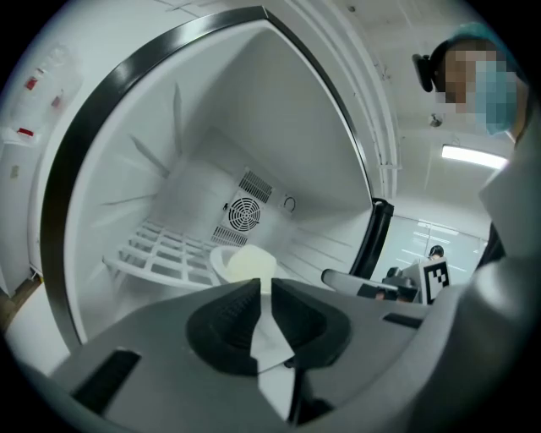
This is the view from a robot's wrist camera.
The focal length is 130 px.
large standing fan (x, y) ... no large standing fan in view
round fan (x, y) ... column 246, row 213
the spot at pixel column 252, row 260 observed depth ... 17.1 centimetres
